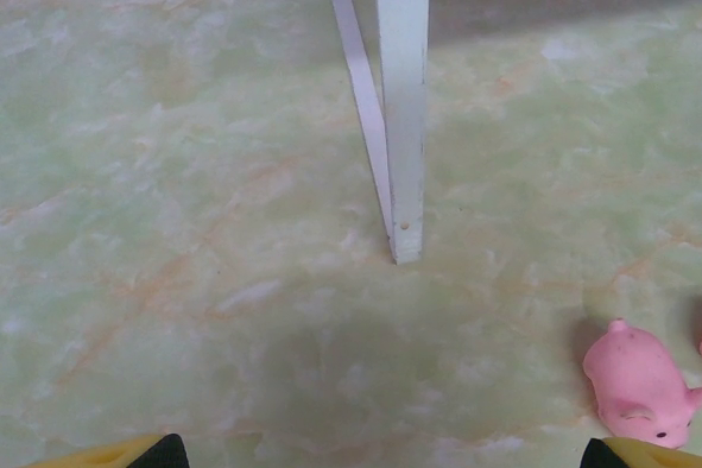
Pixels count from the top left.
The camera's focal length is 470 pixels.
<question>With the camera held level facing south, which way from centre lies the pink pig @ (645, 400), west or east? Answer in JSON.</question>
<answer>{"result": "west"}</answer>
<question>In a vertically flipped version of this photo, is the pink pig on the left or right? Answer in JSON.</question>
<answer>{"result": "right"}</answer>
